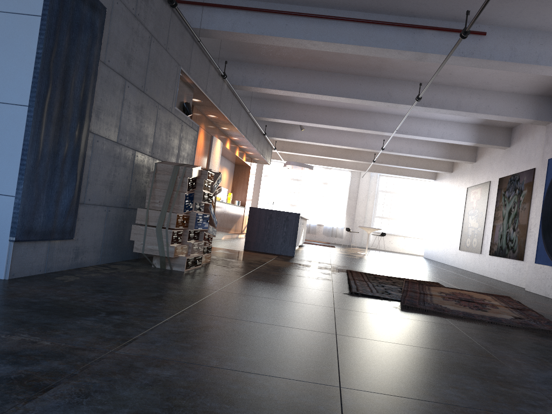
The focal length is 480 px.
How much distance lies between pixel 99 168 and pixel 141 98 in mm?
1198

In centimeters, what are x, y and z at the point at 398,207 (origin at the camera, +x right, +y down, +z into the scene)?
(517, -52, 2425)

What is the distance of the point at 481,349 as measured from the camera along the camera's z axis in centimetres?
347

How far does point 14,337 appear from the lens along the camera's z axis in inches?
90.2

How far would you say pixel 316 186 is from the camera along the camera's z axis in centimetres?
2430

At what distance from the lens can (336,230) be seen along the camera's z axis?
24061mm

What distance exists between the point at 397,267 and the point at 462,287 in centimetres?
335

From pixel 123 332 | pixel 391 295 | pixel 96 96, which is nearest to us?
pixel 123 332

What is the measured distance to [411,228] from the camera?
79.4ft

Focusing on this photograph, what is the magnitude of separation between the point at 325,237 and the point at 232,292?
19.8 m

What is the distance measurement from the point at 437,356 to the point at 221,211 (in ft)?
33.3

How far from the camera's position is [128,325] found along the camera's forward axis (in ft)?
9.16

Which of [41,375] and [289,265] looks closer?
[41,375]

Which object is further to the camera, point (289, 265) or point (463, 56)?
point (289, 265)

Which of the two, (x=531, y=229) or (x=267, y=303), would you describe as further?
(x=531, y=229)

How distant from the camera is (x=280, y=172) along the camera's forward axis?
24.4 metres

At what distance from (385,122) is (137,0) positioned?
8.61 m

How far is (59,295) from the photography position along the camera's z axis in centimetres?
334

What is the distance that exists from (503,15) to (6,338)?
22.8 feet

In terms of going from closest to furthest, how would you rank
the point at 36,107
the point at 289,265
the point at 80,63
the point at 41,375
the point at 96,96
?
the point at 41,375, the point at 36,107, the point at 80,63, the point at 96,96, the point at 289,265

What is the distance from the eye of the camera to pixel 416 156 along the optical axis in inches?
618

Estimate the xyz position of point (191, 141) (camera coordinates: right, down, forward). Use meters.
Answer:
(-1.71, -1.24, 7.77)

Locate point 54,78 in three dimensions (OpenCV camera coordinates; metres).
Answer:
(-1.96, -1.13, 3.87)
